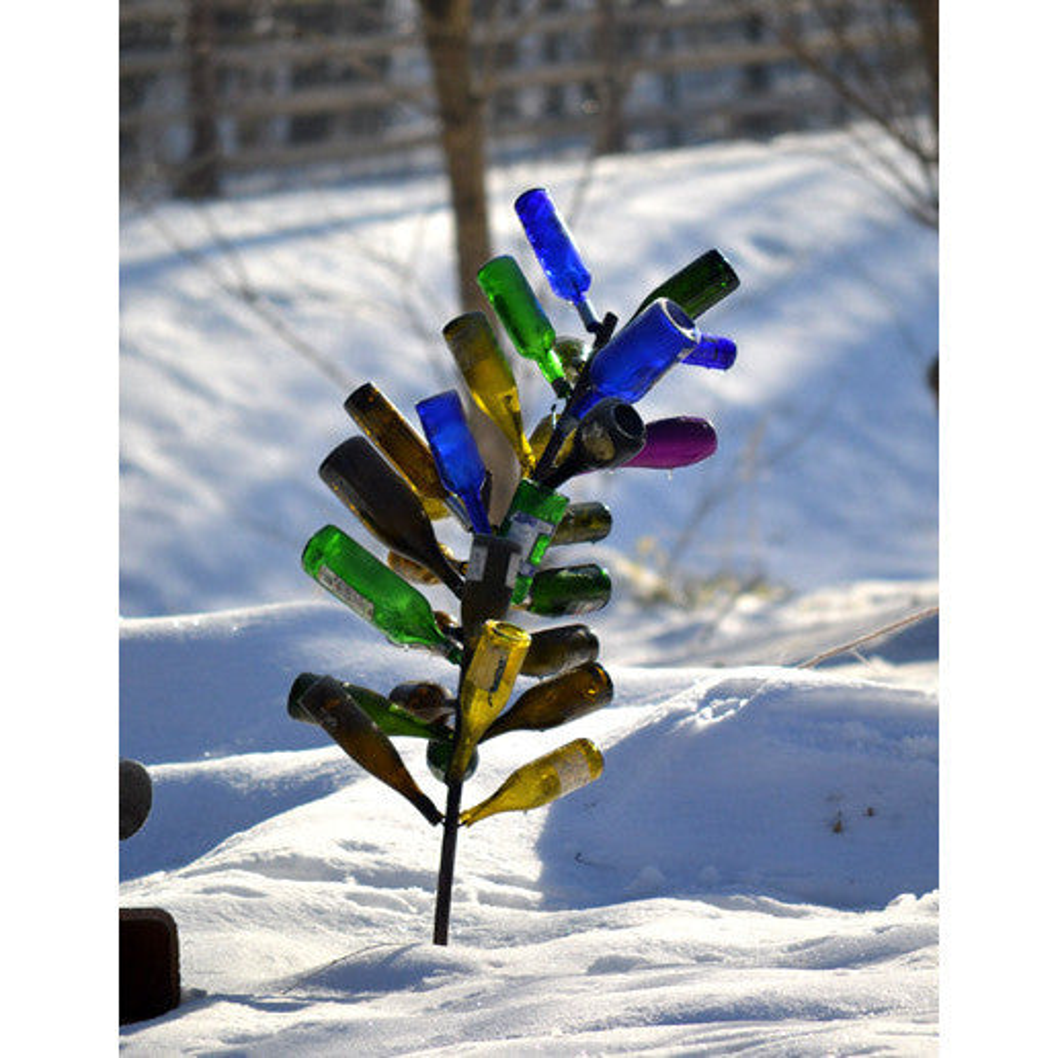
In this image, the depth of the purple glass bottle @ (675, 443) is roughly 4.2 m.
The estimated width of the purple glass bottle @ (675, 443) is 0.1 m.
The true length of the green glass bottle @ (372, 708), not its pixel size, is 0.3 m.
Relative to the camera, the green glass bottle @ (372, 708) sits at a depth of 4.1 m.
